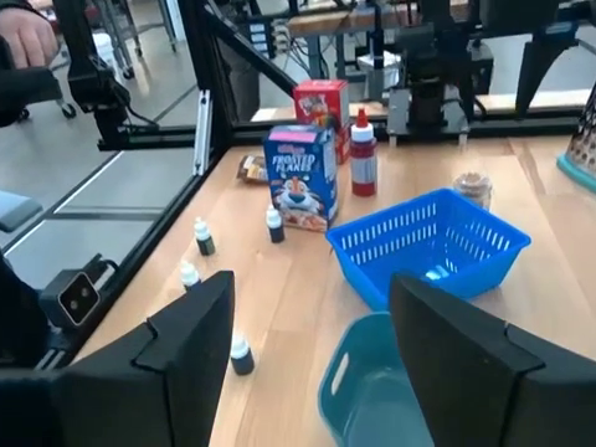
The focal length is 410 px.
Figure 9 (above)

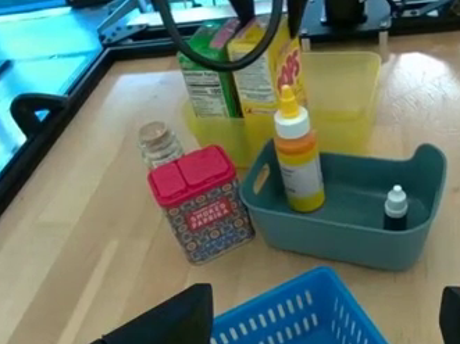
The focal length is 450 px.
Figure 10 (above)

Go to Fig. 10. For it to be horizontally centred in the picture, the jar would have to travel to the right.
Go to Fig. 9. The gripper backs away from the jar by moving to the left.
